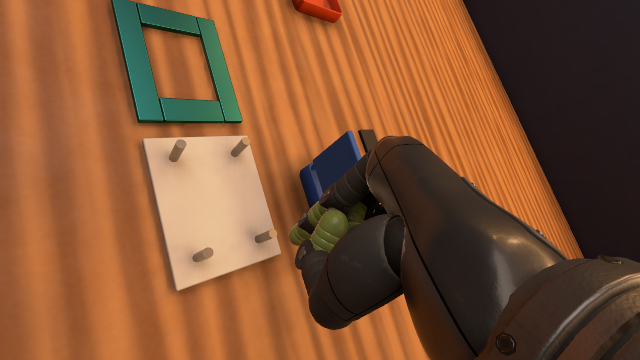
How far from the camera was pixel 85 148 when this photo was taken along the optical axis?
0.880 ft

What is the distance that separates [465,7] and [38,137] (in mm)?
1658

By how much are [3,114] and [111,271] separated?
0.162 metres

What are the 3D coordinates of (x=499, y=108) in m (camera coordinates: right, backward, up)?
(0.724, -1.136, 0.288)

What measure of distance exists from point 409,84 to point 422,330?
2.409 feet

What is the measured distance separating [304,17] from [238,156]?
354 mm

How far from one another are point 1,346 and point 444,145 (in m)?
0.789

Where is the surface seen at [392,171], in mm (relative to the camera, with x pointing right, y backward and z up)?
(30, -115, 3)

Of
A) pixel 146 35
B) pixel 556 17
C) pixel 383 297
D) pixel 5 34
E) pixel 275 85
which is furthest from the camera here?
pixel 556 17

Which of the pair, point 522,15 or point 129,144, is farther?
point 522,15

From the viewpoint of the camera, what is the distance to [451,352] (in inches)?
2.68

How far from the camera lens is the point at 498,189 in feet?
2.783

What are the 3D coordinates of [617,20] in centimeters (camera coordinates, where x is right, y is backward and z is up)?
(105.9, -100.3, 56.8)

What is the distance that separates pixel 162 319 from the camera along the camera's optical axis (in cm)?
26.0

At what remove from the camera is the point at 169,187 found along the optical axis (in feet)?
0.963

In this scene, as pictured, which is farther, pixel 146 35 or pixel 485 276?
pixel 146 35

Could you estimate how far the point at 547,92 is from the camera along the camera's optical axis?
1.172 meters

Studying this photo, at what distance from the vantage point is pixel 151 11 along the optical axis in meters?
0.348

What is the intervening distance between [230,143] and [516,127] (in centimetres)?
127.7

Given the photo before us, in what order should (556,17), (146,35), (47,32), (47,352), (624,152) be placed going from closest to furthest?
(47,352), (47,32), (146,35), (624,152), (556,17)

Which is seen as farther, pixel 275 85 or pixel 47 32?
pixel 275 85

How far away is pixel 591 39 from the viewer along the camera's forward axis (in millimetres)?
1057

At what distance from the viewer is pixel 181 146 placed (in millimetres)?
278
